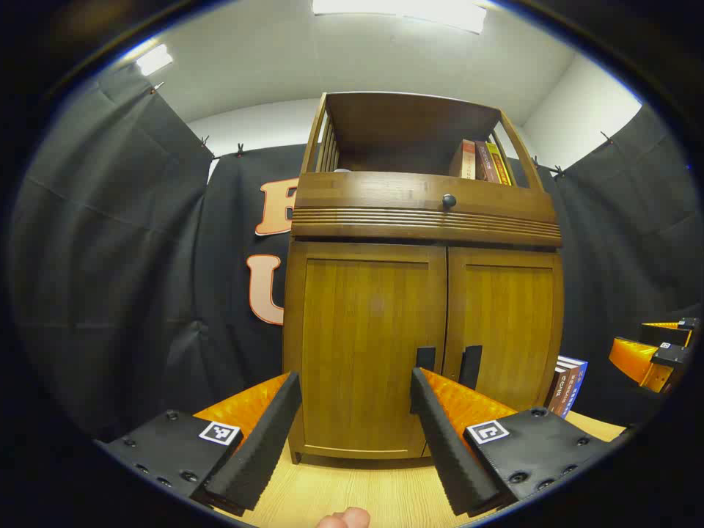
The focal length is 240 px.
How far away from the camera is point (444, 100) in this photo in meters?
0.543

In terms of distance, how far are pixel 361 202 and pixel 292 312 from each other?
255 mm

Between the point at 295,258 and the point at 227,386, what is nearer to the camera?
the point at 295,258

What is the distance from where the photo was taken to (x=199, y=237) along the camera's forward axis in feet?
2.946

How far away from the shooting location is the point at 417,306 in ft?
1.246

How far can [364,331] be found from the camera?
376mm

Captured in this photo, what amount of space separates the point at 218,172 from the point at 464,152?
3.813 ft

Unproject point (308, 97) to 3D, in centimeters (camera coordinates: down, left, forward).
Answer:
(-213.5, 49.6, 197.2)

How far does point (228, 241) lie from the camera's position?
99.1 centimetres

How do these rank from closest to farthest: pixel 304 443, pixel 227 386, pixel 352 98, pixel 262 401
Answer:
pixel 262 401 < pixel 304 443 < pixel 352 98 < pixel 227 386

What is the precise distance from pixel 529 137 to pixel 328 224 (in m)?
2.245

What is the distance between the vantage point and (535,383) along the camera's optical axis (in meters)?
0.295

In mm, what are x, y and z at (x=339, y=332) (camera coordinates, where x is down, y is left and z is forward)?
(130, 20, 377)

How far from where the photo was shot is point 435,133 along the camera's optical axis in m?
0.709

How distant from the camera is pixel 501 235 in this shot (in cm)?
37.9

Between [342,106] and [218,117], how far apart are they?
247.6 centimetres

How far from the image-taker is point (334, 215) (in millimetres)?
413

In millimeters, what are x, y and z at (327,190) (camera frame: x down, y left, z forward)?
(-161, 48, 430)

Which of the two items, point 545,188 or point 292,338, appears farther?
point 545,188

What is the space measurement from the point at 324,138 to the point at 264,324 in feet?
2.769

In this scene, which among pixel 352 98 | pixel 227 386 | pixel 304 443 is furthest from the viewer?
pixel 227 386

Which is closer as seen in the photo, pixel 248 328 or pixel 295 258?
pixel 295 258

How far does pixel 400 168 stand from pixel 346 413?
3.060 feet
